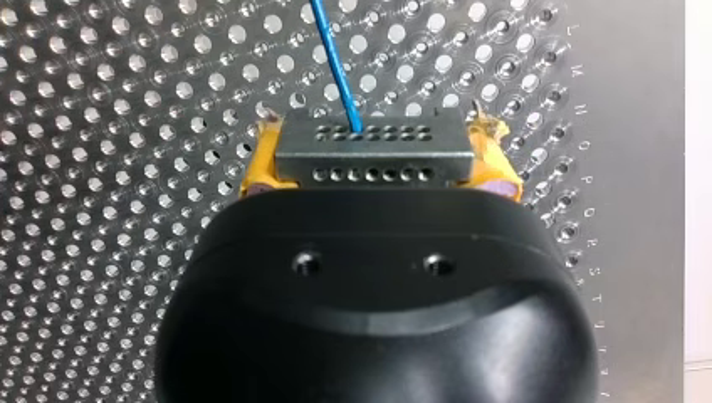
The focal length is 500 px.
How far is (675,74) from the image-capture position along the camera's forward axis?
251 millimetres

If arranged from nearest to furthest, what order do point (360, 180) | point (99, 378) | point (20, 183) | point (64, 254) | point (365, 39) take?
point (360, 180) < point (365, 39) < point (20, 183) < point (64, 254) < point (99, 378)

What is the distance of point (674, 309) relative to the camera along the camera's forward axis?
310mm

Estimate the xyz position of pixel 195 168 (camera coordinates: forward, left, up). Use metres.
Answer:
(0.303, 0.096, 0.023)

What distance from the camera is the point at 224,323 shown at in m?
0.07

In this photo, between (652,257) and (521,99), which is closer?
(521,99)

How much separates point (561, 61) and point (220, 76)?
7.04 inches

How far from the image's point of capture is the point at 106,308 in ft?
1.18

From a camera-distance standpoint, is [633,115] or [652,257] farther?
[652,257]

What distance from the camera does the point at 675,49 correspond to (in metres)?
0.25

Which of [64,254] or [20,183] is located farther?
[64,254]

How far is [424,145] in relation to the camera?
4.65 inches

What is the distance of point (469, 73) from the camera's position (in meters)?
0.26

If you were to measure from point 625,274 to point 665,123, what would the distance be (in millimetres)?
93

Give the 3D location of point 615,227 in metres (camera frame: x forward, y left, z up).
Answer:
(0.290, -0.149, -0.012)

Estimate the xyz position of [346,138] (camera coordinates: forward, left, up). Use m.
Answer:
(0.122, 0.002, 0.016)

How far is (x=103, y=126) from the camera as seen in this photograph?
0.30m

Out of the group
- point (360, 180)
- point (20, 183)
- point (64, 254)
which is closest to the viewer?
point (360, 180)

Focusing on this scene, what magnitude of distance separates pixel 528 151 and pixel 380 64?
0.09m

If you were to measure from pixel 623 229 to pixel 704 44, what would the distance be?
104 millimetres

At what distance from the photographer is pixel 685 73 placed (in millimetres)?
258

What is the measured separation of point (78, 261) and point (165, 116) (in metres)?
0.13

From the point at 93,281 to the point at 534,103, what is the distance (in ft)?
1.01
